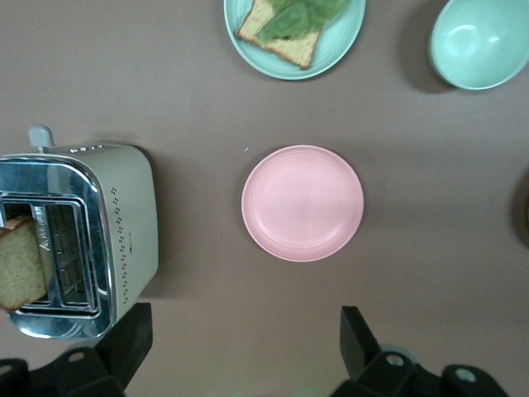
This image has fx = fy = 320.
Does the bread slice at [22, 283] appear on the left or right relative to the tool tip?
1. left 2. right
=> 1
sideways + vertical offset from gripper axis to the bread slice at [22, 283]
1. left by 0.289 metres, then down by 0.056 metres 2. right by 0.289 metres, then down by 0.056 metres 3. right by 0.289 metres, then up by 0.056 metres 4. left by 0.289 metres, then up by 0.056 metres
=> 1
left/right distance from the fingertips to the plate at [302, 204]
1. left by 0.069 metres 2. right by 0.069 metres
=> 2
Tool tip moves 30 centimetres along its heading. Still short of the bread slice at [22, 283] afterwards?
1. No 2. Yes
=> 1
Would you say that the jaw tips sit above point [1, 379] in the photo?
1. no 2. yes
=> 2
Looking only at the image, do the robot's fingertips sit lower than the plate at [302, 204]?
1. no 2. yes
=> 2
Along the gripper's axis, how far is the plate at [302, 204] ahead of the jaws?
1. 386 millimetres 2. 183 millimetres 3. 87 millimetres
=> 1
